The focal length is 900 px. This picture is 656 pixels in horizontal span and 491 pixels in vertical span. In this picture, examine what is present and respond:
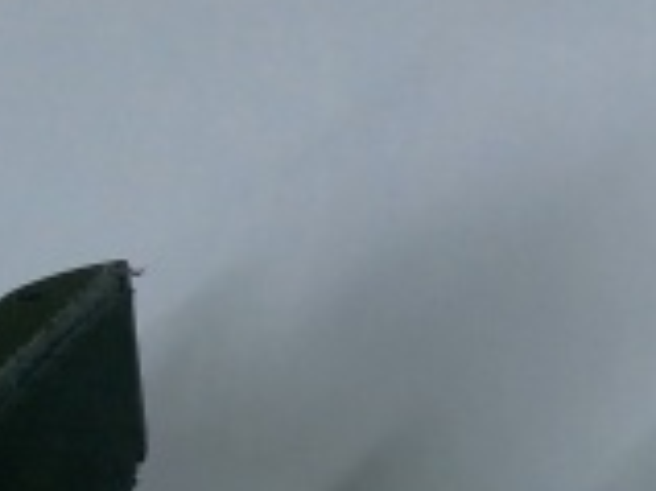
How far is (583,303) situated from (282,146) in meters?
0.06

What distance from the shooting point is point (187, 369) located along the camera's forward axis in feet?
0.47

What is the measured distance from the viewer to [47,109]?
0.560 ft

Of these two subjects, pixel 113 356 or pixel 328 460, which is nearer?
pixel 113 356

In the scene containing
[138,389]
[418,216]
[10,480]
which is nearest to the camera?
[10,480]

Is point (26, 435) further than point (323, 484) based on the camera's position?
No

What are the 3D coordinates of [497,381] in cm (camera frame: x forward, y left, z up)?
(13.6, -2.6, -2.1)

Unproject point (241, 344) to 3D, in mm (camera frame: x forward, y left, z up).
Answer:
(144, 13, -16)

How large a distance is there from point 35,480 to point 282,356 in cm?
6.6

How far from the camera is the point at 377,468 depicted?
0.13m

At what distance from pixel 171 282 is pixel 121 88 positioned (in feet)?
0.14

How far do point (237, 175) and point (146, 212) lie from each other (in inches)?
0.65

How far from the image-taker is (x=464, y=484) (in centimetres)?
13.0

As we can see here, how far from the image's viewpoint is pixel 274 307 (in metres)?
0.15

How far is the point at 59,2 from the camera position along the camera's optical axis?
7.19 inches

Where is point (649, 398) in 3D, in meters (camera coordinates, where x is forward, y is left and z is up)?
(0.132, -0.049, -0.023)

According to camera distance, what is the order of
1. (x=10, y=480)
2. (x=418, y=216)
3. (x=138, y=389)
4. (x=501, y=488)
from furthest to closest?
(x=418, y=216)
(x=501, y=488)
(x=138, y=389)
(x=10, y=480)

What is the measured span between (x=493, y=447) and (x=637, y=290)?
3.5cm

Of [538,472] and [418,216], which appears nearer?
[538,472]

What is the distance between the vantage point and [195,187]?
6.25 inches

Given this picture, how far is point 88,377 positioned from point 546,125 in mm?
99

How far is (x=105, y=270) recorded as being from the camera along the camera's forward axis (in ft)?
0.31

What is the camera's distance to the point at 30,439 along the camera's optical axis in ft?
0.25
